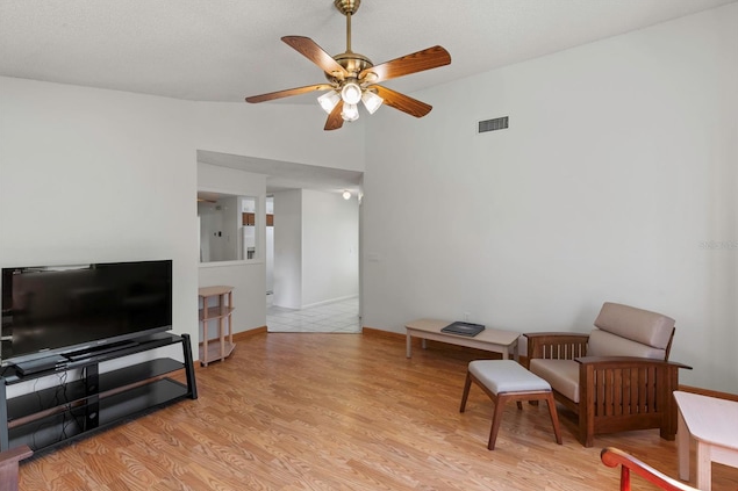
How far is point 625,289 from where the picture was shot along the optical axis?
3397mm

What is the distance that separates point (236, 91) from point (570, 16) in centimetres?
304

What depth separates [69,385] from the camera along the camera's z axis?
9.40 ft

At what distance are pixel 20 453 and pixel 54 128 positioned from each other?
8.19 ft

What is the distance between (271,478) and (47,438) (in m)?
1.62

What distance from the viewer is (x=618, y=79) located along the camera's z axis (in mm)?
3382

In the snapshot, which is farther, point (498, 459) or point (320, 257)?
point (320, 257)

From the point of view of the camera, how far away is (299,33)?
104 inches

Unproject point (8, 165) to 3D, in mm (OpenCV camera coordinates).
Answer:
(-2667, -593, 2657)

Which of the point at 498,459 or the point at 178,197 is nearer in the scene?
the point at 498,459

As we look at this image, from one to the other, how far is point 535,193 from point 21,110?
4588 mm

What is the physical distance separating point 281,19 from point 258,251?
3509mm

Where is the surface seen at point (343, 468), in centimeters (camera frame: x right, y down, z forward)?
(-16, 139, 224)

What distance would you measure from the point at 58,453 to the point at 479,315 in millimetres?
3897

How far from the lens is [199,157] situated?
4062 mm

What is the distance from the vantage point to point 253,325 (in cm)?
525

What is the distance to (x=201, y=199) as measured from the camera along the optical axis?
16.3 feet

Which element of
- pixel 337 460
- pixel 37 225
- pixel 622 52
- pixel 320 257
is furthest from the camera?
pixel 320 257

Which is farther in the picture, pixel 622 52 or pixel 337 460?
pixel 622 52

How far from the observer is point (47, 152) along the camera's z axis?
2.82 meters

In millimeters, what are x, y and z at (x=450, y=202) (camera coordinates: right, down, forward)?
(1011, -533, 4466)

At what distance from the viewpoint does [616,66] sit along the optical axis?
3.38m

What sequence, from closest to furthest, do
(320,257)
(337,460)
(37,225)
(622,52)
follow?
(337,460), (37,225), (622,52), (320,257)
